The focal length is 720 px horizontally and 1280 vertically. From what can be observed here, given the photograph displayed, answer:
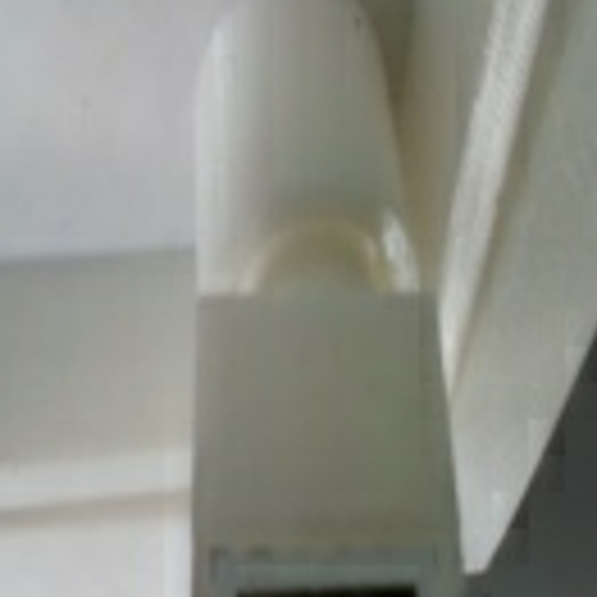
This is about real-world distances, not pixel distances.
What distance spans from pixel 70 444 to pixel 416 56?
6.6 centimetres

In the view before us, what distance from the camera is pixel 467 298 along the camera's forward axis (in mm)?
109

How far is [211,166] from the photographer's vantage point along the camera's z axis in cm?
10.7

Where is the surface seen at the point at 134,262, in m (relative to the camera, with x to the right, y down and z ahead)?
(-0.030, -0.004, 0.131)

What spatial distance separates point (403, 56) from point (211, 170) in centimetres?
3.5

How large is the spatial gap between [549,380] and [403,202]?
3.4 cm

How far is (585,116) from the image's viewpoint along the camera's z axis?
9.4 centimetres

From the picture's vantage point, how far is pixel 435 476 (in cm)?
7.5

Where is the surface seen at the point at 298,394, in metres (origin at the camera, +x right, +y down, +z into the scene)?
(0.000, 0.006, 0.076)

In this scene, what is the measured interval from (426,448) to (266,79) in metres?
0.043

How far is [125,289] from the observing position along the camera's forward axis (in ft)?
0.422

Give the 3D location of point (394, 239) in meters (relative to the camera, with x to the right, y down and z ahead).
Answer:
(0.013, -0.005, 0.100)

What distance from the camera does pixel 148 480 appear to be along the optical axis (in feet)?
0.394

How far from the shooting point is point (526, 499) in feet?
0.642

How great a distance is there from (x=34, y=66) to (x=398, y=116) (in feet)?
0.195

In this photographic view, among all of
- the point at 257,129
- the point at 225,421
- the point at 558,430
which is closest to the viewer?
the point at 225,421

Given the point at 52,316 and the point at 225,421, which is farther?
the point at 52,316

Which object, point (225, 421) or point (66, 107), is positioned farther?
point (66, 107)

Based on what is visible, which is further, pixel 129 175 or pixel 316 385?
pixel 129 175

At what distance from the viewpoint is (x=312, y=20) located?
0.108 m

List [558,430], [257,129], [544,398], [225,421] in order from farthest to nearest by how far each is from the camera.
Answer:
[558,430], [544,398], [257,129], [225,421]

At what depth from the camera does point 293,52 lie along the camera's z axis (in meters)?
0.106
